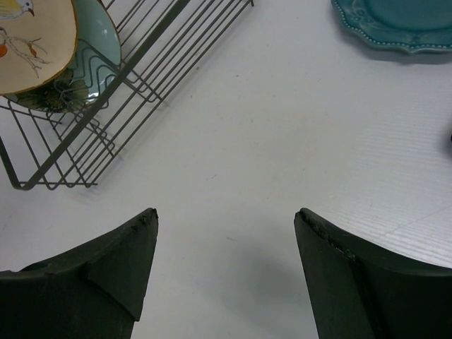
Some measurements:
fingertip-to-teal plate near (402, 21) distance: 0.301 metres
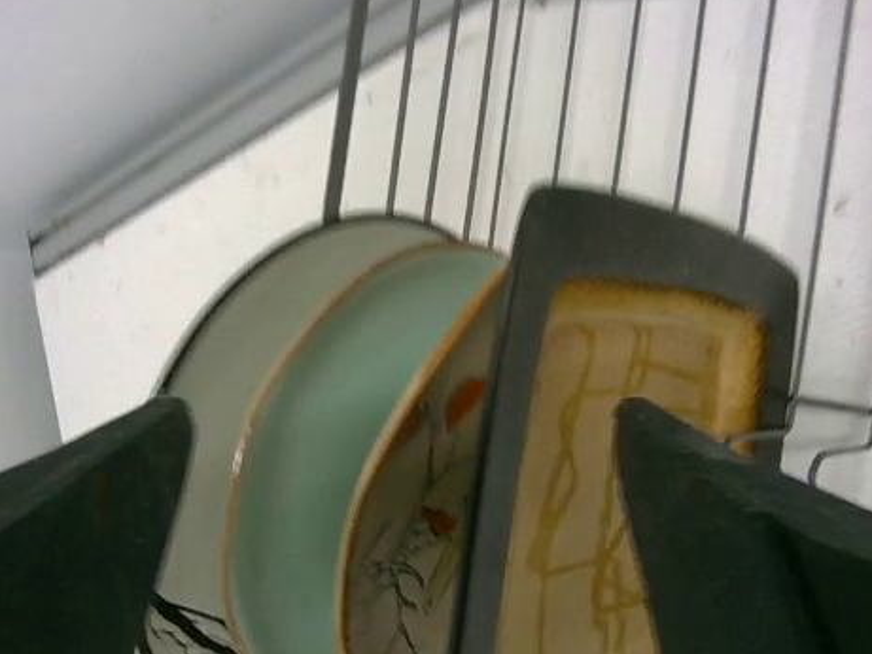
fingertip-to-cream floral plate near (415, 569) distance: 0.118 metres
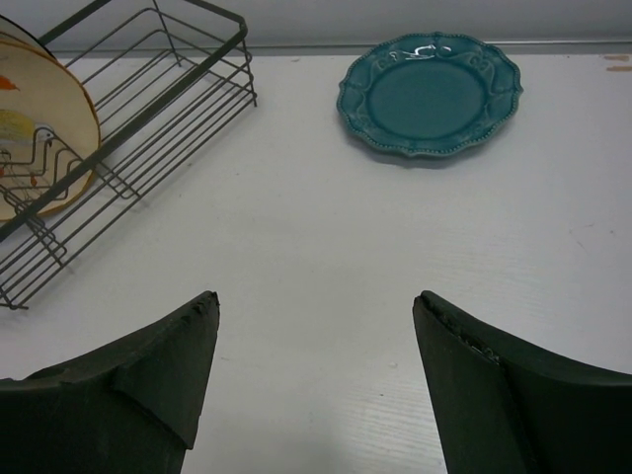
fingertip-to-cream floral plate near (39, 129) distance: 0.446 metres
